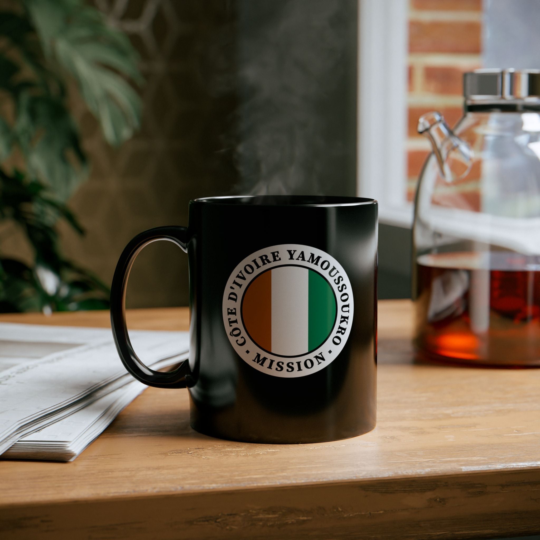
What is the depth value of the circular logo emblem? A rough figure will do.
410mm.
What is the depth value of the black ceramic mug at pixel (273, 317)? A rough figure will do.
410mm.
What is the depth value of the mug rim? A rough figure will do.
483mm.
What is the depth value of the white circular border? A rough figure will do.
411mm.
